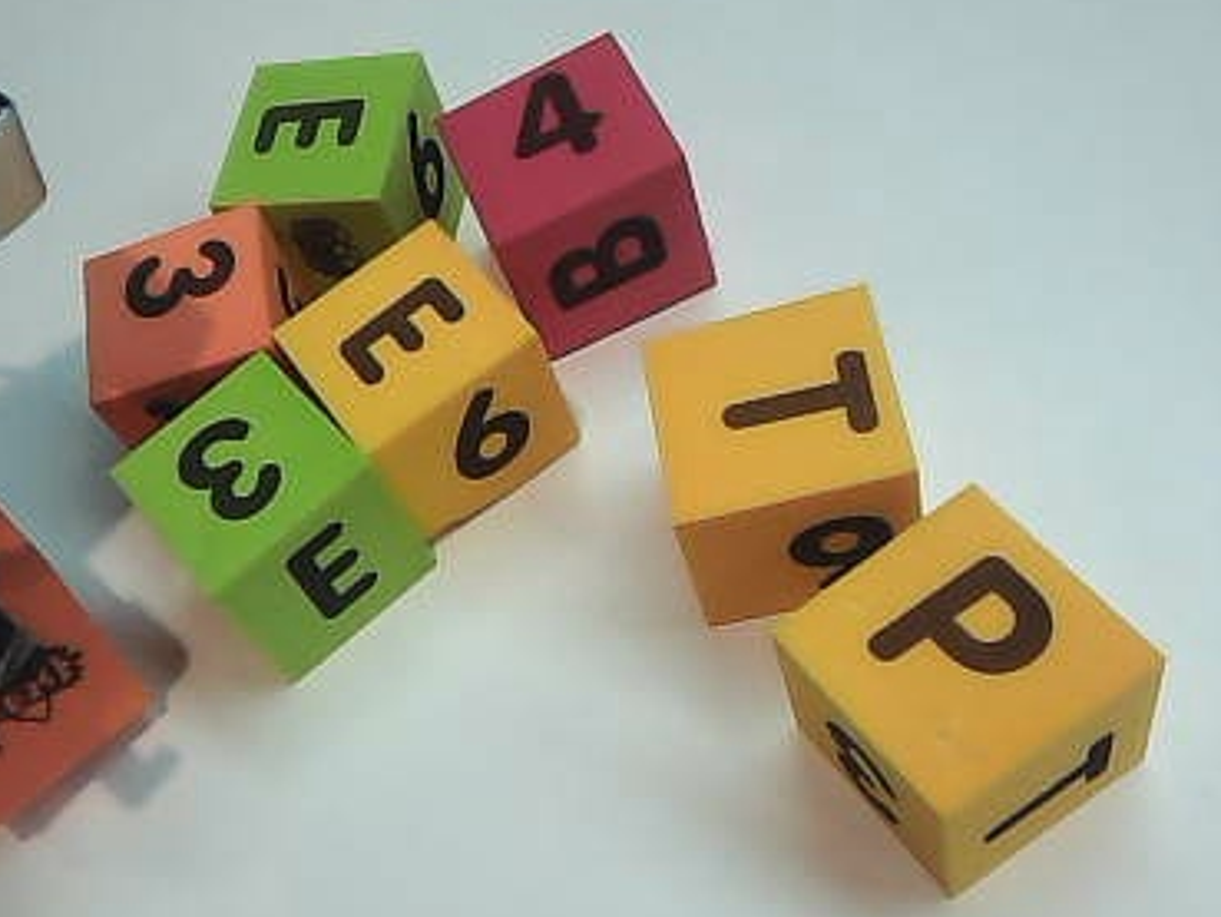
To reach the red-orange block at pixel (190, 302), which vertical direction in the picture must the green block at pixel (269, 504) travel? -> Up.
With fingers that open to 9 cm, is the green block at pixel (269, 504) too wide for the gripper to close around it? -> Nope.
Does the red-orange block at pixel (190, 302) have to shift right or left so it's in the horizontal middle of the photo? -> Right.
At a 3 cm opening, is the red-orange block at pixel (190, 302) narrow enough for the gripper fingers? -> Nope.
